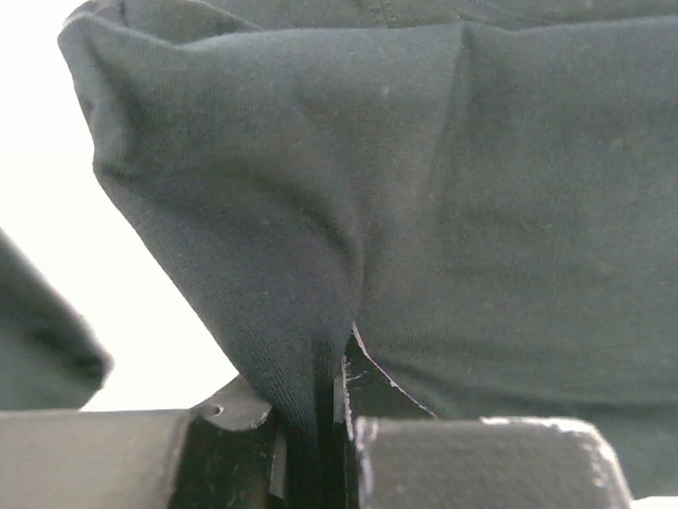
Along the viewing direction, how far away is the black cloth at pixel 319,212 (inches)? Tell me briefly.
Answer:
About 5.5 inches.
Along the viewing direction, how far away is the point at 452,20 (inches)? Tell me briefly.
Answer:
About 6.2 inches.
Along the viewing direction, how far away is the point at 5,205 (inches)? Tell me briefly.
Answer:
About 6.9 inches.
Along the viewing direction, how far away is the point at 381,99 (inches)? Tell me briefly.
Answer:
About 6.1 inches.
Along the viewing direction, how far away is the point at 257,147 (inches)? Tell me briefly.
Answer:
About 5.2 inches.
